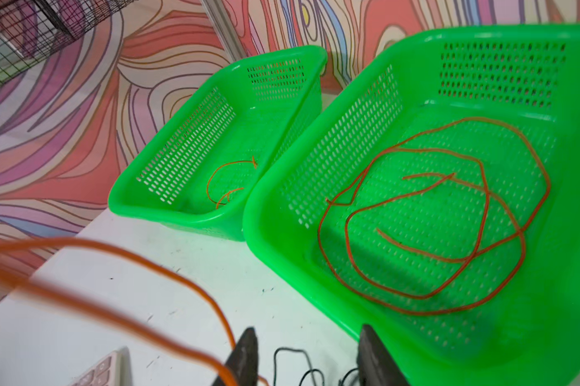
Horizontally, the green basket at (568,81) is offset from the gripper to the right.
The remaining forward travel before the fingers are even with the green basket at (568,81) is 26.7 cm.
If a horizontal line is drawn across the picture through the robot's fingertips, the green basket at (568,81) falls above it.
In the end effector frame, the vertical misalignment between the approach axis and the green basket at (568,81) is 4.4 cm up.
